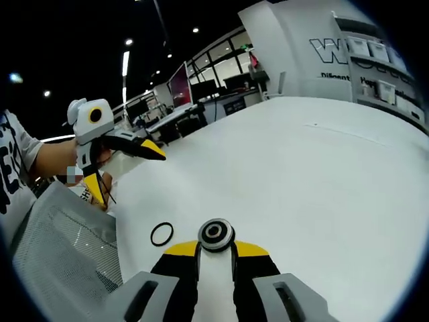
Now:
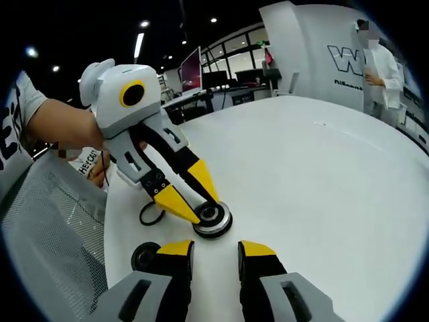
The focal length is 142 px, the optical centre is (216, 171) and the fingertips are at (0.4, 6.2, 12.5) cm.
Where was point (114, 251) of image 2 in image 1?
[130, 272]
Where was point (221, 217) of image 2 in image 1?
[224, 234]
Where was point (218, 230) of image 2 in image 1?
[222, 245]
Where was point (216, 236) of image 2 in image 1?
[220, 250]
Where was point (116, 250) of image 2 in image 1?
[132, 271]
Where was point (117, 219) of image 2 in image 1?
[129, 241]
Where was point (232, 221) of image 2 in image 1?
[234, 236]
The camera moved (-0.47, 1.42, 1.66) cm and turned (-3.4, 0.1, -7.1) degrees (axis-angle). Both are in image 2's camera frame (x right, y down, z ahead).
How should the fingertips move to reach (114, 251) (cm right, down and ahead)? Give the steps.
Match in image 1: (130, 272)
Lens distortion: too large to triangulate
Depth by eye ≈ 13.1 cm
Right of the camera ≈ -13.8 cm
Down from the camera ≈ 10.8 cm
Offset = (right, down, depth) - fingertips = (-13.8, 10.8, 13.1) - (0.4, 6.2, 12.5) = (-14.2, 4.6, 0.6) cm
Between the fingers? no
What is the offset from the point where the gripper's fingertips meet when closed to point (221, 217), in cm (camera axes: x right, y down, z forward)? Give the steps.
Match in image 1: (224, 234)
Lens distortion: small
Without the rotation = (224, 234) rotated by (3.4, -0.1, 7.1) degrees = (216, 225)
Shift in y = 225 - 217 = 8 px, too small to triangulate
Depth by eye ≈ 13.6 cm
Right of the camera ≈ 0.5 cm
Down from the camera ≈ 4.6 cm
Offset = (right, down, depth) - fingertips = (0.5, 4.6, 13.6) - (0.4, 6.2, 12.5) = (0.1, -1.6, 1.1) cm
Between the fingers? maybe
